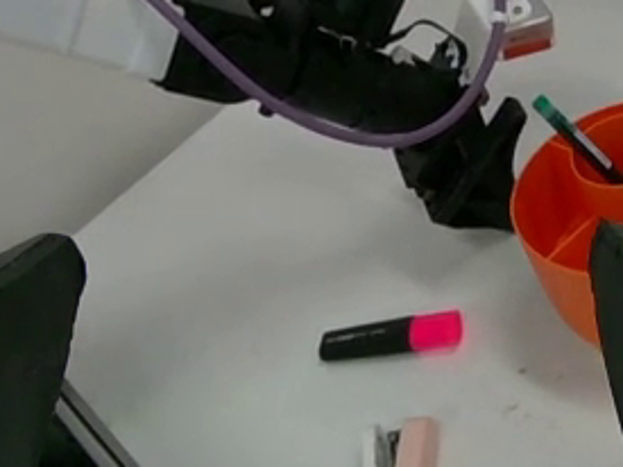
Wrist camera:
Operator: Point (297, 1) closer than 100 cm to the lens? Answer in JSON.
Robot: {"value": true}
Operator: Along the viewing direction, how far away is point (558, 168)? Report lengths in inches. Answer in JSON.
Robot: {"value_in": 21.7}
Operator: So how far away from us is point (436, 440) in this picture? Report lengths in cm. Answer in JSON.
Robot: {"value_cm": 55.7}
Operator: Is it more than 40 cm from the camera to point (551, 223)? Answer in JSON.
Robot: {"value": true}
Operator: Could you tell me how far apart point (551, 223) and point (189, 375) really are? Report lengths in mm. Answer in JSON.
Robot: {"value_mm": 312}
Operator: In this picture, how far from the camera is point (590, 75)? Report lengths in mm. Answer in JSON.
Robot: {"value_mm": 743}
